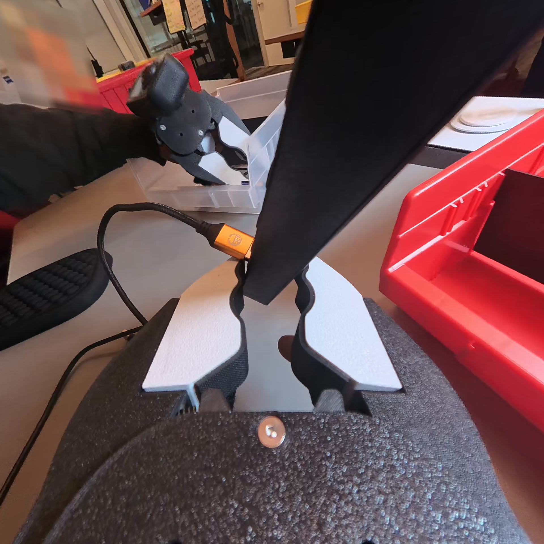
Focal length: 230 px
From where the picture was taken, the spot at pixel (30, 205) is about 31.5 centimetres away.
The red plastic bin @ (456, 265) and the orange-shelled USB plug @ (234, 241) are 20.4 centimetres apart.
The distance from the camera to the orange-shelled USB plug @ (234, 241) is 11.7 centimetres.
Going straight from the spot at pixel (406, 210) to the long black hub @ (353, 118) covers 11.1 centimetres.
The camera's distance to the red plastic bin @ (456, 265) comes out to 20.4 centimetres.
